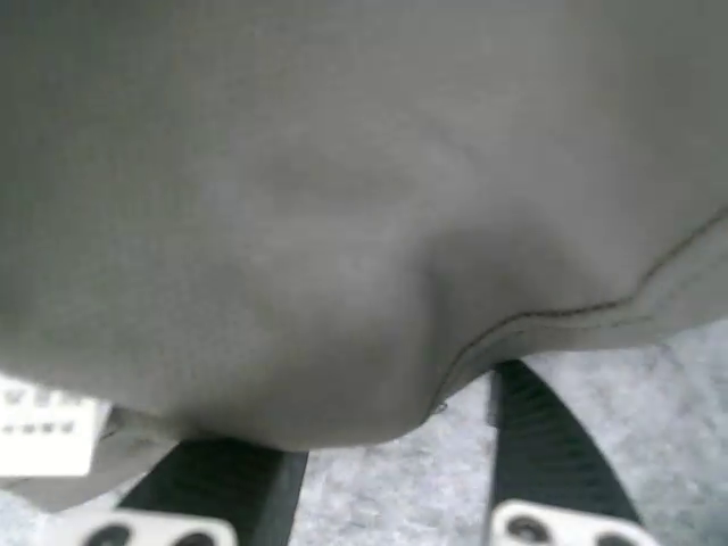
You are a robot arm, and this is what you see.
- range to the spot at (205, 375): 10 cm
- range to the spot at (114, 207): 10 cm
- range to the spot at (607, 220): 11 cm
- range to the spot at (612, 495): 8 cm
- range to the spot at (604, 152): 10 cm
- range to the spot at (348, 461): 14 cm
